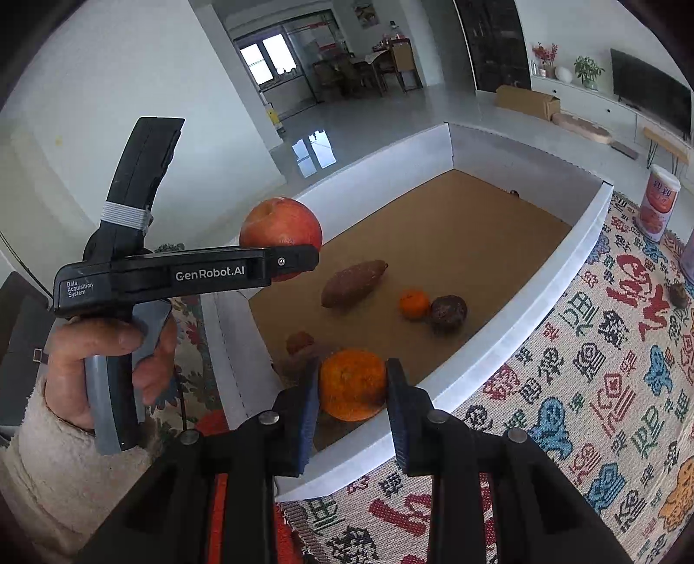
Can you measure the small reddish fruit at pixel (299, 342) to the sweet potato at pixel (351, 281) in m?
0.093
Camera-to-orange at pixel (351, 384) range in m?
0.110
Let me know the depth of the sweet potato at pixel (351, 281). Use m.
0.315
